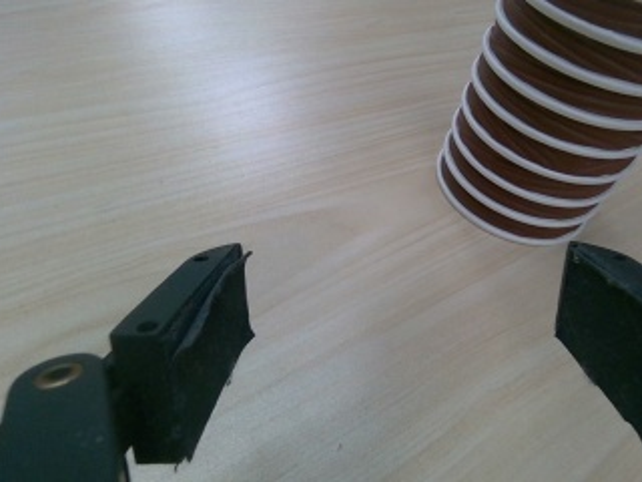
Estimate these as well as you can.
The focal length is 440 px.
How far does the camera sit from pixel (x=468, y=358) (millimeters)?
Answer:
roughly 172 millimeters
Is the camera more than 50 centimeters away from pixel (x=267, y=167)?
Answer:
no
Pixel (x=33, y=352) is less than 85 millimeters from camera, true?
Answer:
no
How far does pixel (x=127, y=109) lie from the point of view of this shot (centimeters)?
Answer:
roughly 25.3 centimeters
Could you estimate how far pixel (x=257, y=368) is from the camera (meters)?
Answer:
roughly 0.163 meters
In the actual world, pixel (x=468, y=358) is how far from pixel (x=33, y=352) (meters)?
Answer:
roughly 0.161 meters
